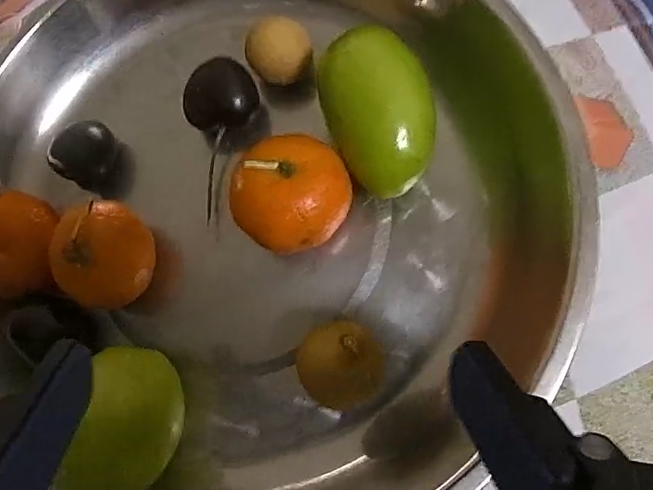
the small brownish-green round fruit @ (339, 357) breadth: 25 mm
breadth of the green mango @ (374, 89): 33 mm
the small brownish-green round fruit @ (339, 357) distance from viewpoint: 131 mm
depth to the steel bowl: 138 mm
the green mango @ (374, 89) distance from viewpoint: 137 mm
